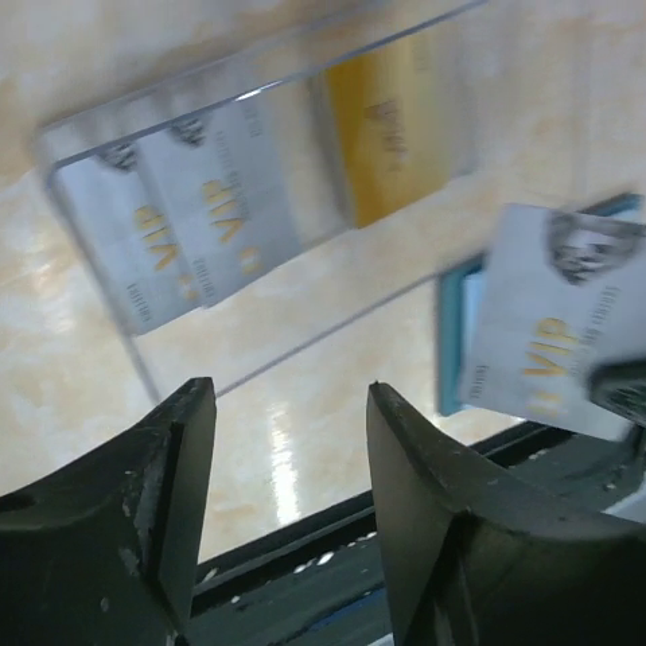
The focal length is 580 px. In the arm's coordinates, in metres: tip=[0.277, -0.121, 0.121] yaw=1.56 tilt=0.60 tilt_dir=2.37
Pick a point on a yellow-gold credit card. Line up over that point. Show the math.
Yellow-gold credit card: at (382, 86)
Going straight down, the gripper lands at: (169, 260)
Gap right in the image ≈ 0.097 m
Gap up in the image ≈ 0.066 m
Image right, in the arm's axes = (cos(yaw), sin(yaw)) = (cos(1.56), sin(1.56)) = (0.011, 1.000)
Image up, in the arm's axes = (-sin(yaw), cos(yaw)) = (-1.000, 0.011)
Move = gap right × image right + gap up × image up = 0.097 × (0.011, 1.000) + 0.066 × (-1.000, 0.011) = (-0.065, 0.098) m
New position = tip + move = (0.277, -0.121) + (-0.065, 0.098) = (0.212, -0.023) m
Distance to move = √((-0.065)² + 0.098²) = 0.118 m
Lined up already (within 0.02 m)? 0.118 ≥ 0.02, so no
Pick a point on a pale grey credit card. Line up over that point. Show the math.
Pale grey credit card: at (599, 283)
Going straight down, the gripper lands at: (169, 260)
Gap right in the image ≈ 0.084 m
Gap up in the image ≈ 0.025 m, after correcting for the viewing angle (in raw pixels, the point is below the landing spot)
Image right, in the arm's axes = (cos(yaw), sin(yaw)) = (cos(1.56), sin(1.56)) = (0.011, 1.000)
Image up, in the arm's axes = (-sin(yaw), cos(yaw)) = (-1.000, 0.011)
Move = gap right × image right + gap up × image up = 0.084 × (0.011, 1.000) + 0.025 × (-1.000, 0.011) = (-0.024, 0.084) m
New position = tip + move = (0.277, -0.121) + (-0.024, 0.084) = (0.253, -0.037) m
Distance to move = √((-0.024)² + 0.084²) = 0.087 m
Lined up already (within 0.02 m)? 0.087 ≥ 0.02, so no
